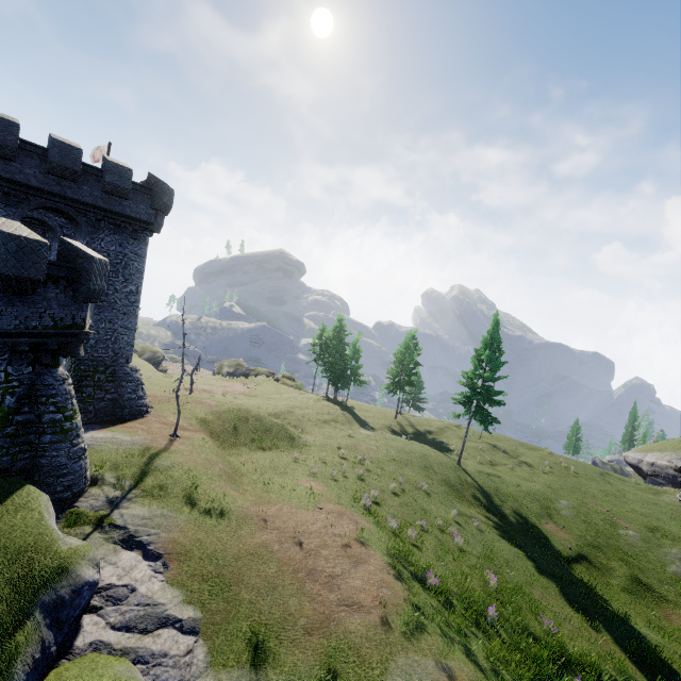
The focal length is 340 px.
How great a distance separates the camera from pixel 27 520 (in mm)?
10469

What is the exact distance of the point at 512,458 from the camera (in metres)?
42.3

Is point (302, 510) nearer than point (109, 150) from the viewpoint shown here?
Yes

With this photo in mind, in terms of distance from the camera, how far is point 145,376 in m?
50.5

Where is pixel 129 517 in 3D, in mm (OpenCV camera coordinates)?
(-8326, 6984, 13422)

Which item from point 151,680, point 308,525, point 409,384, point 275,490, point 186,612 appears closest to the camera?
point 151,680

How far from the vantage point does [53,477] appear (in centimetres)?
1302

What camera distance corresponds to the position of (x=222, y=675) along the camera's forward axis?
930 cm

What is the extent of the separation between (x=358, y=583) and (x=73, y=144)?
25894 mm

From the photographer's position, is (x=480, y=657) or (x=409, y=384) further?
(x=409, y=384)

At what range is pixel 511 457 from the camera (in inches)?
1678

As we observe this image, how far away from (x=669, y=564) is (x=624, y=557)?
3.37 meters

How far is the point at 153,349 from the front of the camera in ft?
236

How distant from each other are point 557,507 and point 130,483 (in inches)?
1326

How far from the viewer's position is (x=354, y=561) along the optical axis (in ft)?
44.1

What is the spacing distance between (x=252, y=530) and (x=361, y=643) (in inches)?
240

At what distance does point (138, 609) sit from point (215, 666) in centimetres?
295

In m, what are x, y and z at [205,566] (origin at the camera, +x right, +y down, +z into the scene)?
(-4.80, 8.06, 12.14)

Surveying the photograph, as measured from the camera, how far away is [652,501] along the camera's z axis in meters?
34.8

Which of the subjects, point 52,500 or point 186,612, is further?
point 52,500

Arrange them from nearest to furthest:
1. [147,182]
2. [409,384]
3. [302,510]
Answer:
[302,510] < [147,182] < [409,384]

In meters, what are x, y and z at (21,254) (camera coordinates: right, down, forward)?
(-9.90, -2.66, 10.58)

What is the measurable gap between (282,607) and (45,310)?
13.3m
